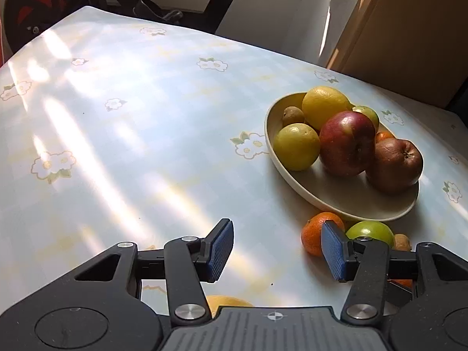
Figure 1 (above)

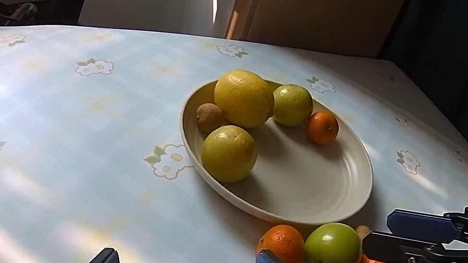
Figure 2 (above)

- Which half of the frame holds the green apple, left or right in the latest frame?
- Right.
